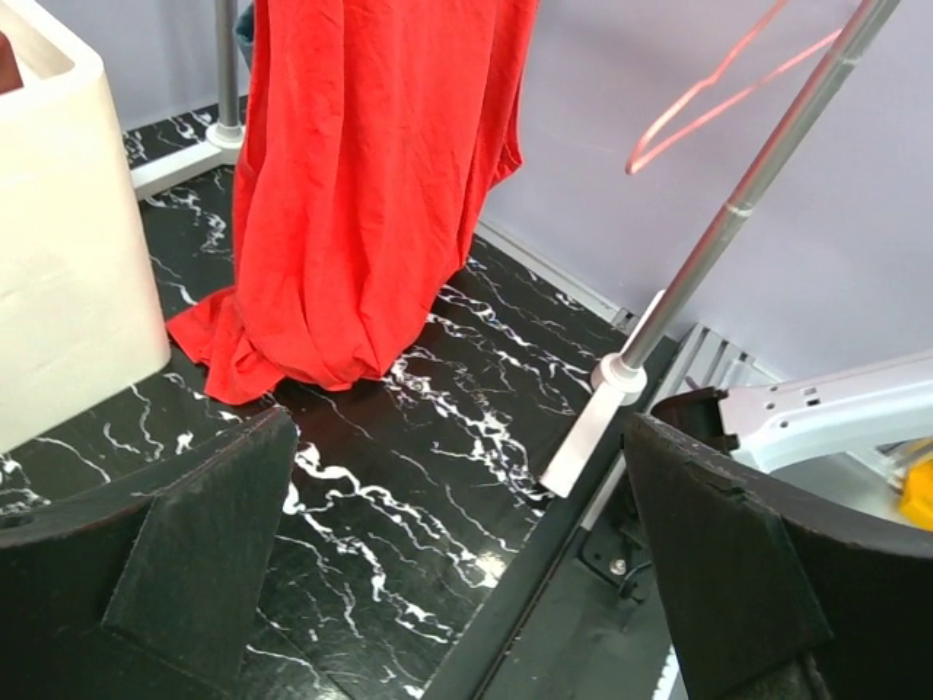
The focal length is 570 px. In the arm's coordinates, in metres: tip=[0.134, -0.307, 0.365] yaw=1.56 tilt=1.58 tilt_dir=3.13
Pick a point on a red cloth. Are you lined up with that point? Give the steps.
Red cloth: at (384, 113)
Where the gripper would land if lowered vertically: (340, 694)
Offset right in the picture ~ -0.042 m (measured parallel to the ground, though from here the point appears right of the landing spot)
Offset up in the picture ~ 0.370 m
Picture right, in the arm's axes = (cos(yaw), sin(yaw)) = (cos(1.56), sin(1.56)) = (0.011, 1.000)
Picture up, in the arm's axes = (-sin(yaw), cos(yaw)) = (-1.000, 0.011)
Move = offset right * picture right + offset up * picture up = -0.042 * (0.011, 1.000) + 0.370 * (-1.000, 0.011) = (-0.370, -0.038) m
Target = tip + move = (0.134, -0.307) + (-0.370, -0.038) = (-0.236, -0.345) m
Length of the move = sqrt((-0.370)**2 + (-0.038)**2) = 0.372 m
Lined up (within 0.02 m)? 0.372 >= 0.02, so no
